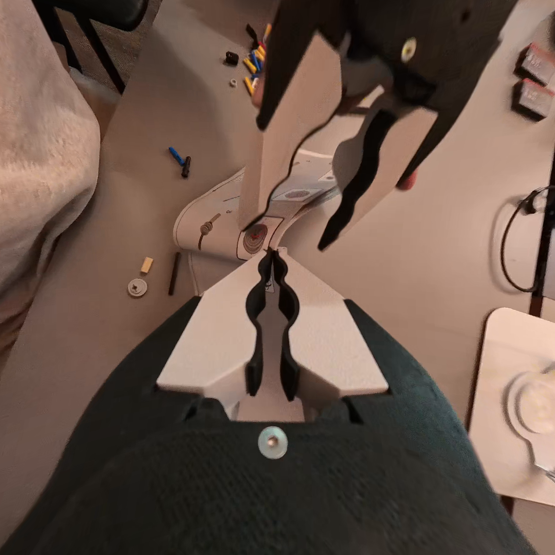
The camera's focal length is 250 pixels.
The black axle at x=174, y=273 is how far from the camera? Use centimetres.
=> 26.6
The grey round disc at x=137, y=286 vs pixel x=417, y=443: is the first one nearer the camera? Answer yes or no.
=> No.
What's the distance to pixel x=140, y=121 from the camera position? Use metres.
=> 0.277
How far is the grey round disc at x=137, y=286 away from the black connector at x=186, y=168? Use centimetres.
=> 14.2
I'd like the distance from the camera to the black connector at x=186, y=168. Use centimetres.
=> 27.5
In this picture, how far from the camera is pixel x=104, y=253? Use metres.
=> 0.260
